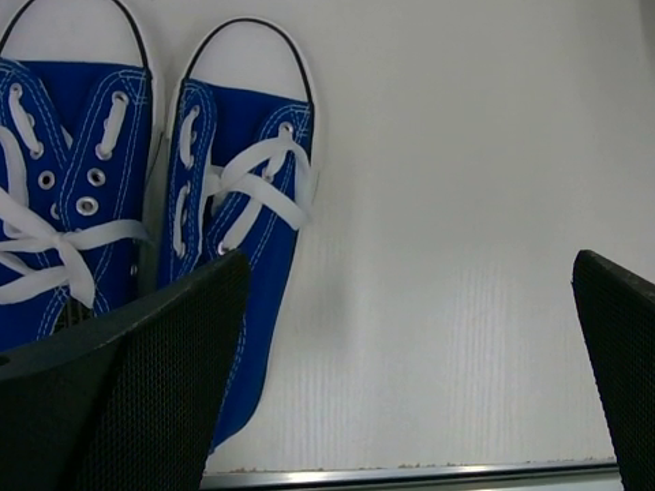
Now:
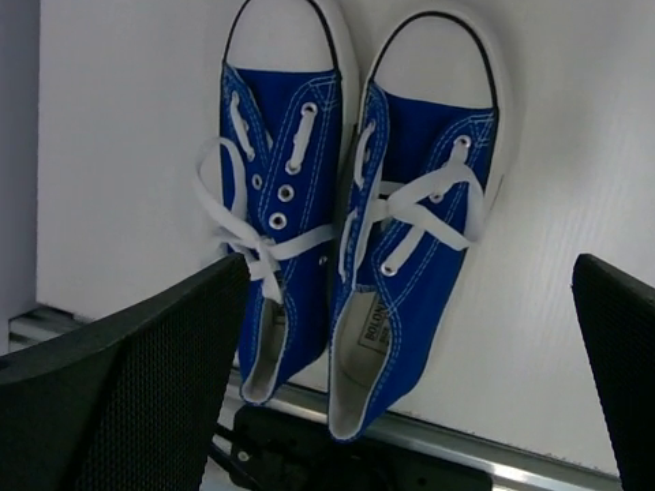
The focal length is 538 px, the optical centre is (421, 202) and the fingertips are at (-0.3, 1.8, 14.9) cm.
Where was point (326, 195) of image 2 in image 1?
[138, 192]
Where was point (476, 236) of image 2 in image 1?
[309, 217]
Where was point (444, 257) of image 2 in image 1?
[280, 236]
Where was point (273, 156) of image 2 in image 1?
[79, 139]
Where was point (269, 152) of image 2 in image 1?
[68, 142]
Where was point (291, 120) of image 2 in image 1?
[100, 105]
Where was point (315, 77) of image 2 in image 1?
[126, 69]
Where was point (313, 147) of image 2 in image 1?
[124, 138]
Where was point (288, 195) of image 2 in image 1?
[99, 180]
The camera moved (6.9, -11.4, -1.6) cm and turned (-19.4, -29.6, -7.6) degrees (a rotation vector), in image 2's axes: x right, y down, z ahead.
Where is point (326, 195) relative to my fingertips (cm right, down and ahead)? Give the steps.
In image 1: (138, 192)
Lens distortion: small
Corrected for the turn = (138, 192) rotated by (19.4, 29.6, 7.6) degrees = (447, -8)
Shift in y = -8 - 195 = -203 px
Pixels from centre = -8 - 202 = -210 px
Depth = (focal length · move down - pixels from centre · move ahead) / shift = (538 · (-11.4) - (-210) · (-1.6)) / (-203) = (-6133.2 - 336) / (-203) = -6469.2 / (-203) = 31.9 cm
Right of the camera = (x - centre x) · depth / focal length = (326 - 421) · 31.9 / 538 = -5.6 cm
Down from the camera = (y - centre y) · depth / focal length = (195 - 202) · 31.9 / 538 = -0.4 cm
From the fingertips = (right, down, depth) - fingertips = (-5.6, -0.4, 31.9) - (-0.3, 1.8, 14.9) = (-5.3, -2.2, 17.0) cm
Between the fingers? no
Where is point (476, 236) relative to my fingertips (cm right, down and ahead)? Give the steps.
In image 1: (309, 217)
Lens distortion: small
Corrected for the turn = (309, 217) rotated by (19.4, 29.6, 7.6) degrees = (610, 26)
Shift in y = 26 - 236 = -210 px
Pixels from centre = 26 - 202 = -176 px
Depth = (focal length · move down - pixels from centre · move ahead) / shift = (538 · (-11.4) - (-176) · (-1.6)) / (-210) = (-6133.2 - 281.6) / (-210) = -6414.8 / (-210) = 30.5 cm
Right of the camera = (x - centre x) · depth / focal length = (476 - 421) · 30.5 / 538 = 3.1 cm
Down from the camera = (y - centre y) · depth / focal length = (236 - 202) · 30.5 / 538 = 1.9 cm
From the fingertips = (right, down, depth) - fingertips = (3.1, 1.9, 30.5) - (-0.3, 1.8, 14.9) = (3.4, 0.1, 15.6) cm
Between the fingers? no
